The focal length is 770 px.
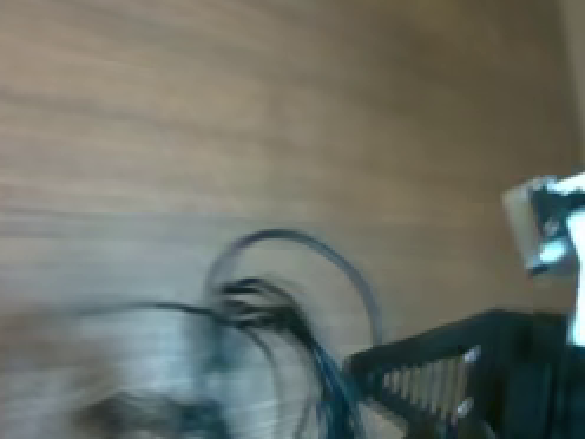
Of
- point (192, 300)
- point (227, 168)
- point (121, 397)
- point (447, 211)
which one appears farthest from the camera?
point (447, 211)

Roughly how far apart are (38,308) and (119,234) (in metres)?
0.058

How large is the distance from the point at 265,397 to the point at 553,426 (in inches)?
10.06

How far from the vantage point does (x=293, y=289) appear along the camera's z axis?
529mm

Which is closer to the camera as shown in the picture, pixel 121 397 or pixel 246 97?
pixel 121 397

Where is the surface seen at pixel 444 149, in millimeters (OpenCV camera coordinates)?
(142, -64, 698)

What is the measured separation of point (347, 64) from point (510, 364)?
0.381 m

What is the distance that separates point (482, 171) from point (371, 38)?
0.622 ft

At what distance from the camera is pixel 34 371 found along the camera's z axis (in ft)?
1.305

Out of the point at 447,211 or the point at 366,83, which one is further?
the point at 447,211

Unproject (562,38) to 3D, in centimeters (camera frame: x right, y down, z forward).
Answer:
(35.5, -23.9, 95.8)

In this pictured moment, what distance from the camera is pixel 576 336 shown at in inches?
11.00

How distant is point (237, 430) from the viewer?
47.5 centimetres

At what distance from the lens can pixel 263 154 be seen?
53.0 cm

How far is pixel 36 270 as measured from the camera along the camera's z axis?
1.335 feet

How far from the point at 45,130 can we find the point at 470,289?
407mm

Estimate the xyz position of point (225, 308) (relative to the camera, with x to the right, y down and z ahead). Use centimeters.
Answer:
(-3.7, 5.3, 48.5)

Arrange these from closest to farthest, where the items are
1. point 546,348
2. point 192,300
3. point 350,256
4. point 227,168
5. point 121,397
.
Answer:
point 546,348 → point 121,397 → point 192,300 → point 227,168 → point 350,256

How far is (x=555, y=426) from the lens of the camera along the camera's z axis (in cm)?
26.6

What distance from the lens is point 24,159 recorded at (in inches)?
16.20

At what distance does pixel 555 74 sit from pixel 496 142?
0.718 ft

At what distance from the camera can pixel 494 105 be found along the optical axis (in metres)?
0.784
